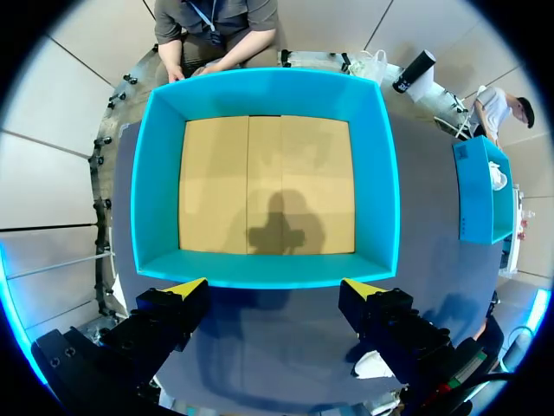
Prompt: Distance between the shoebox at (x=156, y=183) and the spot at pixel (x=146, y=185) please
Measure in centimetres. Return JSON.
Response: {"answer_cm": 2.8}

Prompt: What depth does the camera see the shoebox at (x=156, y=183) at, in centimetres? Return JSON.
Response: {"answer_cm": 25.9}

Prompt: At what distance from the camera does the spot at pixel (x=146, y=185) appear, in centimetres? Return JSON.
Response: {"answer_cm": 23.2}

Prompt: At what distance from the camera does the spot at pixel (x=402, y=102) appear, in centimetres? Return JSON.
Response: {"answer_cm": 115.8}

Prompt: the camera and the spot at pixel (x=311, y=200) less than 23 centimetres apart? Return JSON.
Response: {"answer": false}

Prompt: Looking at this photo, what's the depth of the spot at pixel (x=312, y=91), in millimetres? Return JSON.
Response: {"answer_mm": 253}

